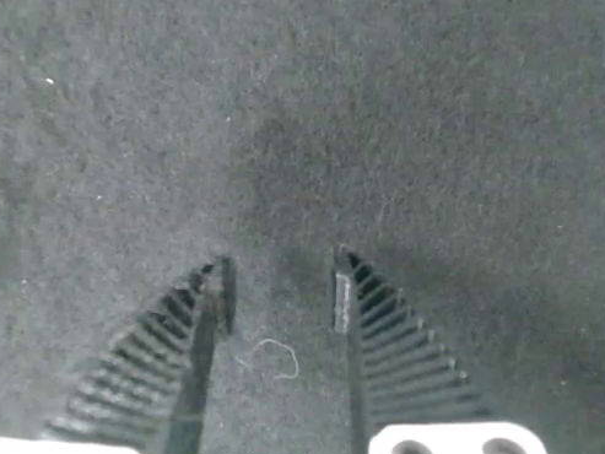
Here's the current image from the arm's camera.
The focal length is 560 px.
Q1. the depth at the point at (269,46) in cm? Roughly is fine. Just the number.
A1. 13

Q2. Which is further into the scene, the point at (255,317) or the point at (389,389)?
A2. point at (255,317)

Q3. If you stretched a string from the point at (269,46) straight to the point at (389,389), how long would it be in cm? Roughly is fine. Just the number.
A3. 8

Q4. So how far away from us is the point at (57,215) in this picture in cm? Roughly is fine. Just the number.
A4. 13

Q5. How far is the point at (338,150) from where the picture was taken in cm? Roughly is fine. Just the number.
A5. 13

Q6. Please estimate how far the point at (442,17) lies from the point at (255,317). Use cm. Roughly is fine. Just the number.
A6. 8

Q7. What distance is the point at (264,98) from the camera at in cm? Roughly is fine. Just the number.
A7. 13

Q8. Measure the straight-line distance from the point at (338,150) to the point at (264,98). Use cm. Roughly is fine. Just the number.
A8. 2

